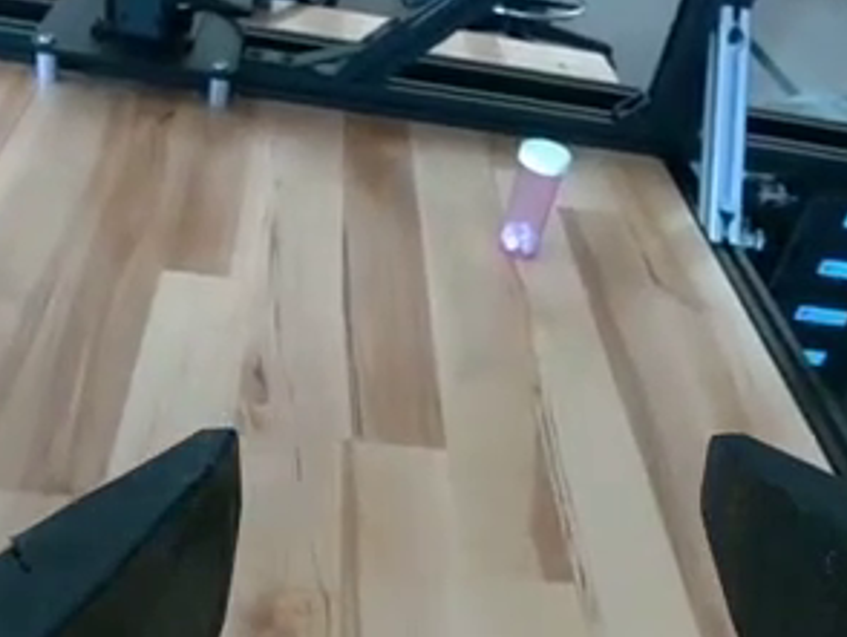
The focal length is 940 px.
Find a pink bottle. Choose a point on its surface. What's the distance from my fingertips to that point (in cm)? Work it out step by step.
Where the fingertips would meet: pixel (492, 479), depth: about 11.0 cm
Pink bottle: pixel (545, 159), depth: about 49.1 cm
Forward = object depth - fingertip depth = 49.1 - 11.0 = 38.1 cm
Right of the fingertips: about 6.3 cm
Down from the fingertips: about -10.1 cm
Straight-line distance = sqrt(forward^2 + right^2 + down^2) = sqrt(38.1^2 + 6.3^2 + (-10.1)^2) = 39.9 cm
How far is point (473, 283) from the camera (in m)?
0.491
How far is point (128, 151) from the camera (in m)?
0.531
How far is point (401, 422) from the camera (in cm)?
39.9
